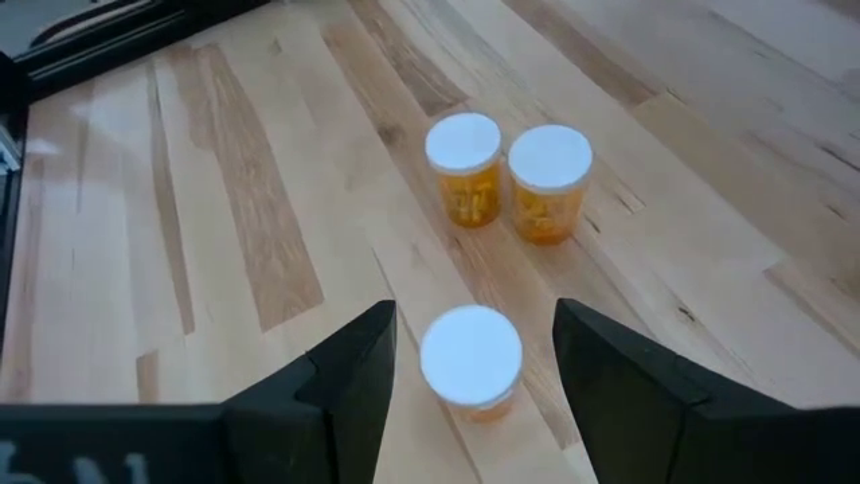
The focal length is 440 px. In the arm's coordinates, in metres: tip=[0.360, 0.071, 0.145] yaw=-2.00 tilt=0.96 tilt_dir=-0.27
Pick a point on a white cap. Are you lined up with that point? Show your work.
White cap: at (470, 343)
Going straight down, the gripper lands at: (521, 435)
Gap right in the picture ≈ -0.016 m
Gap up in the picture ≈ 0.027 m
Picture right, in the arm's axes = (cos(yaw), sin(yaw)) = (cos(-2.00), sin(-2.00)) = (-0.416, -0.909)
Picture up, in the arm's axes = (-sin(yaw), cos(yaw)) = (0.909, -0.416)
Move = gap right · picture right + gap up · picture up = -0.016 · (-0.416, -0.909) + 0.027 · (0.909, -0.416) = (0.031, 0.003) m
Goal = tip + move = (0.360, 0.071) + (0.031, 0.003) = (0.391, 0.074) m
Distance to move = √(0.031² + 0.003²) = 0.031 m
Lined up (within 0.02 m)? 0.031 ≥ 0.02, so no
